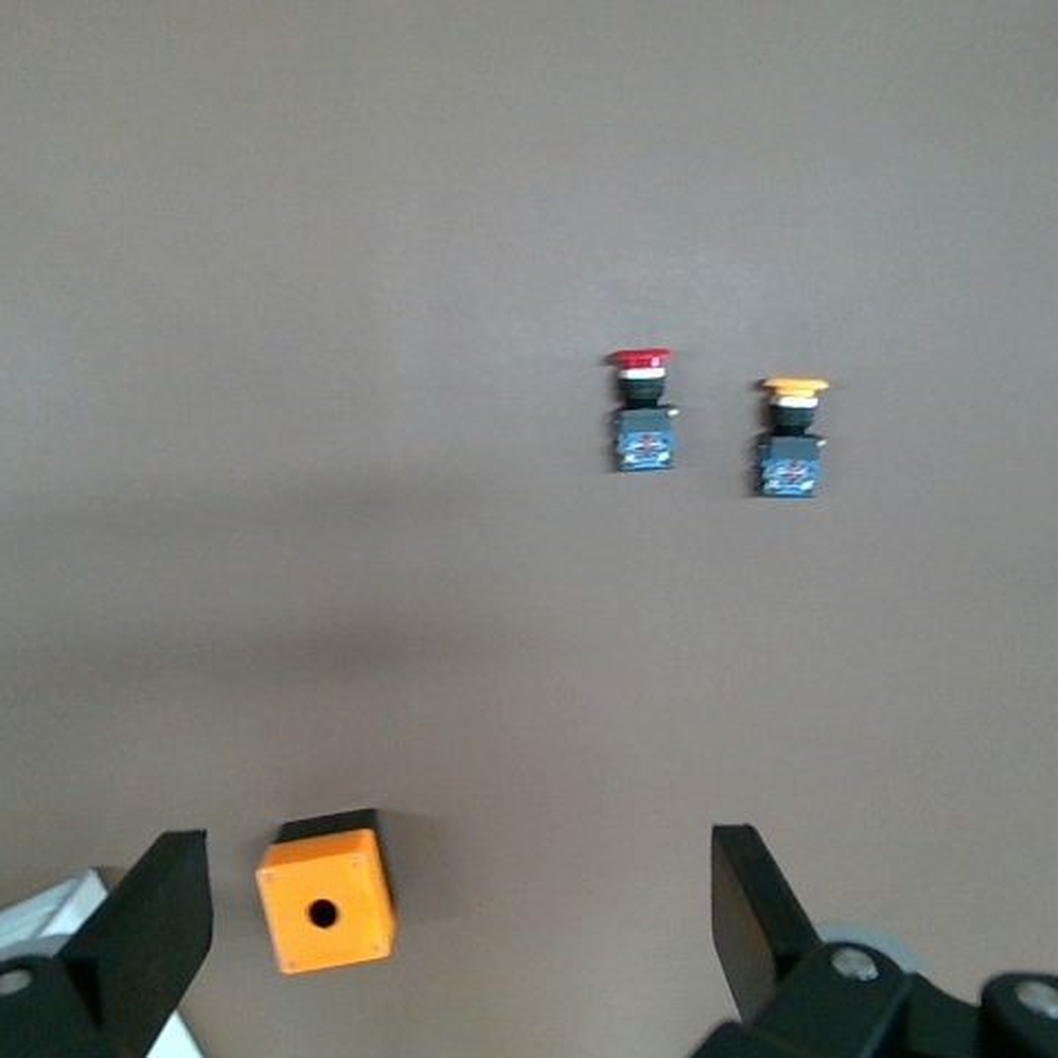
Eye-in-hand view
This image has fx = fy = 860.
**What width must the gripper clear to close on the cabinet at <329, 891>? In inches, please. Tell me briefly.**
Somewhere near 3.2 inches.

**If I'm looking through this camera, how far away is the cabinet at <329, 891>? In inches, please. Tell me briefly.**
It's about 21.9 inches away.

